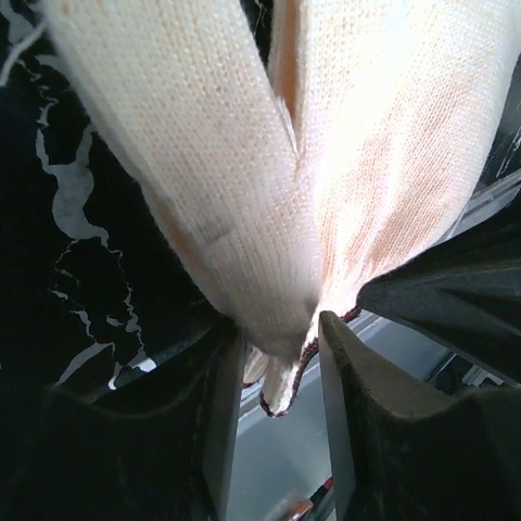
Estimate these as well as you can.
### how far is the cream knit glove at (x=297, y=179) off the gripper centerline, left or right, in cm?
right 0.4

### How far does the camera sit from the cream knit glove at (x=297, y=179), in cm? Leave out the unit.
10.3

